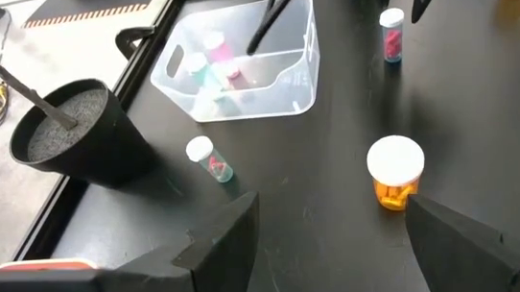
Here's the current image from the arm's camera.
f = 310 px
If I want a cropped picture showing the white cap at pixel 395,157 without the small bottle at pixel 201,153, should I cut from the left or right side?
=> Left.
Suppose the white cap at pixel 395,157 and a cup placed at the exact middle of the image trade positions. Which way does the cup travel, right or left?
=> Right.
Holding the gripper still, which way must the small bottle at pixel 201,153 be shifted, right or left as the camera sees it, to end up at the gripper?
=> Right.
